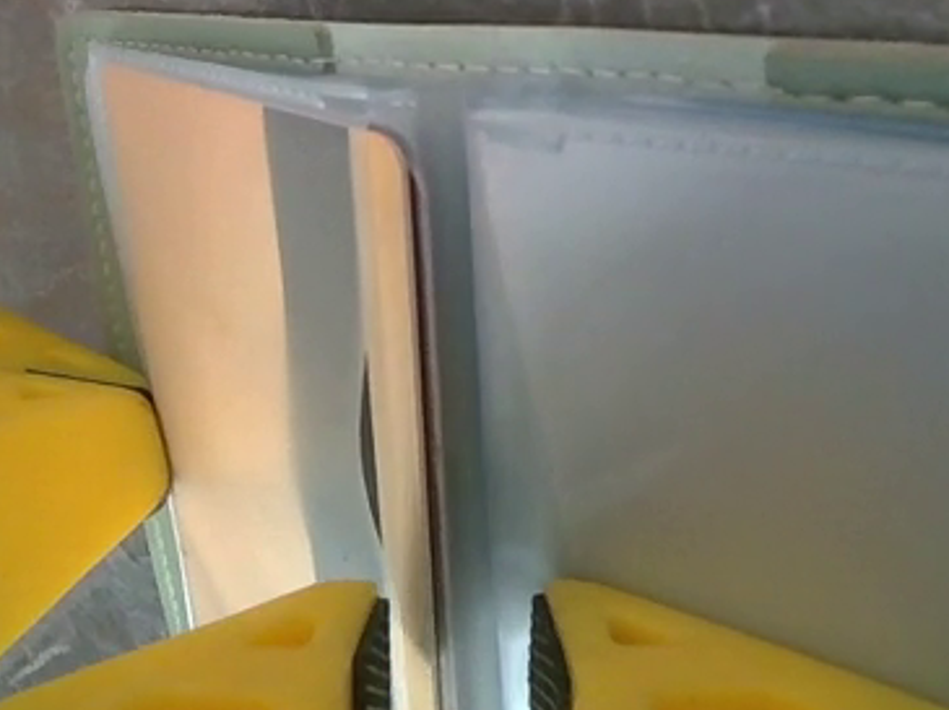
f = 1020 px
Q1. How far is the fingertip position from the leaf @ [230, 328], in m? Answer in JSON.
A1. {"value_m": 0.046}

